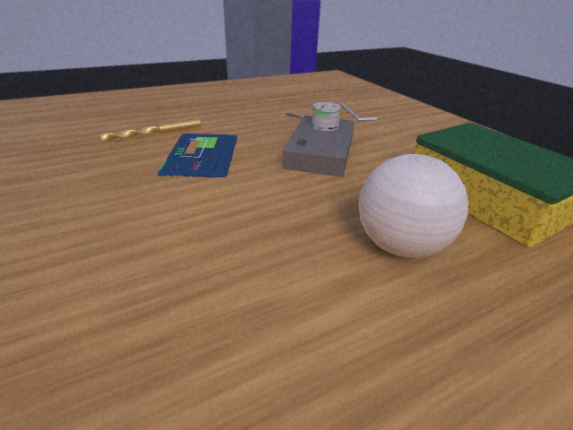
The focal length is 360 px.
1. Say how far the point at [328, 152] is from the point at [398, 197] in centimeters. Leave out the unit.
12
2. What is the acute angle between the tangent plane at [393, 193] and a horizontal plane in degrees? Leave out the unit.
52
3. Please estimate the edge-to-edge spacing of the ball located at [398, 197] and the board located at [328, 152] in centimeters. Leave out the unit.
6
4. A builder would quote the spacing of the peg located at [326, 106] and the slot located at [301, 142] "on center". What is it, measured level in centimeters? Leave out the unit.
5
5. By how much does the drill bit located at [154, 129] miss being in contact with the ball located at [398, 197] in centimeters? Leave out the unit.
21
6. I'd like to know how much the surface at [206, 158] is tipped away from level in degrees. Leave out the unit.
0
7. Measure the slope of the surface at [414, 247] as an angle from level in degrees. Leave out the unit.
73
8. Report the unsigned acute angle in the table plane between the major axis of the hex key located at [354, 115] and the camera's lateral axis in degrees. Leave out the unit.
77
